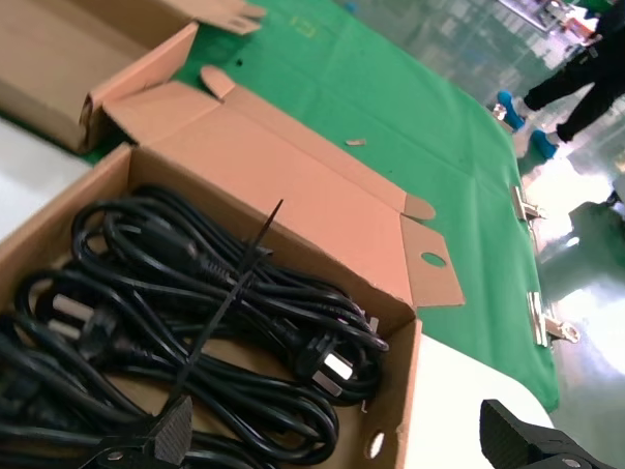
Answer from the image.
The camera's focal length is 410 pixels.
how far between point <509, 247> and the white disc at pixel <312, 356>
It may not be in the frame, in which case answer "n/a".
n/a
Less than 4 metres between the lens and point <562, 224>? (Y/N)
Y
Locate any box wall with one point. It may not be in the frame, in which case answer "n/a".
<403, 392>
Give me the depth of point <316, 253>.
0.30 metres
